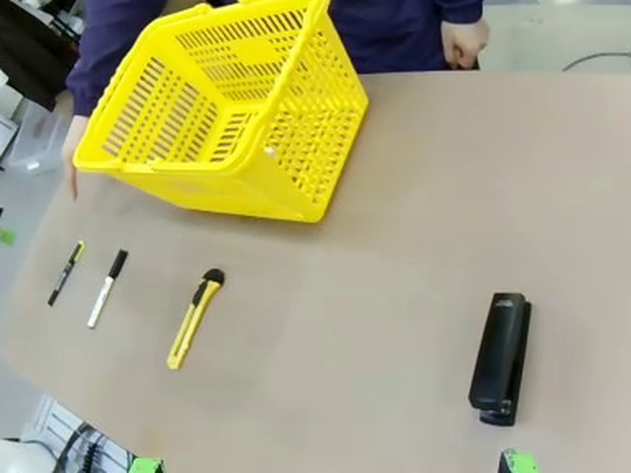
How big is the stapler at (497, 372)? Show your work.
Actual size ≈ 12.2 cm
Opposite edges: (489, 424), (511, 292)
Size in the image = √((511 - 489)² + (424 - 292)²) = 134 px
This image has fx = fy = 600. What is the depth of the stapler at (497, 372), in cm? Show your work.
Depth = focal length × actual size / size in the image = 600 × 12.2 / 134 = 54.6 cm
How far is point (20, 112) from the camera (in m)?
3.889
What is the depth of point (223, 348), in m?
0.740
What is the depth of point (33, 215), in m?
3.158
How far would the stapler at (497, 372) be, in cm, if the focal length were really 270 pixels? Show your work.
Depth = focal length × actual size / size in the image = 270 × 12.2 / 134 = 24.6 cm
